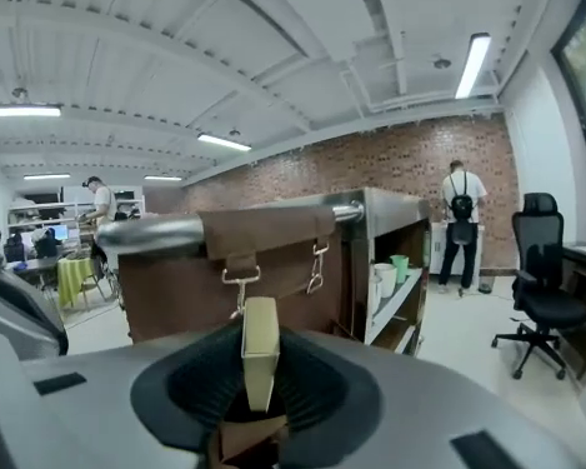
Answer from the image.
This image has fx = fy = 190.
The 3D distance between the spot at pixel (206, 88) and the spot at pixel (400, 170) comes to 3.30 metres.
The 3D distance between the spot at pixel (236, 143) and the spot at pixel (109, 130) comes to 2.55 metres.
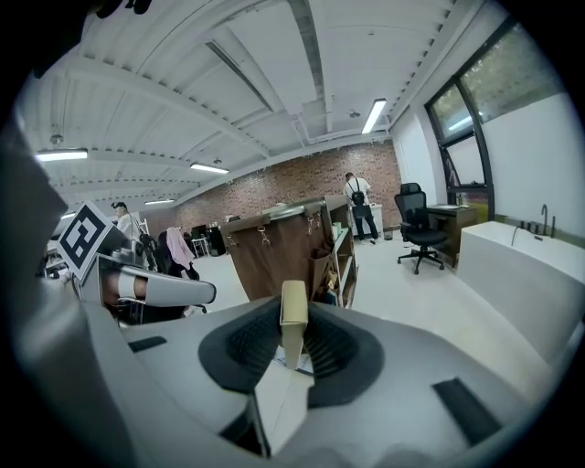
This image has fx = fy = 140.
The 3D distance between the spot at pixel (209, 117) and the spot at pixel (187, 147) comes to 1.24 metres.
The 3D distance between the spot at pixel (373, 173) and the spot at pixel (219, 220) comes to 5.39 metres.
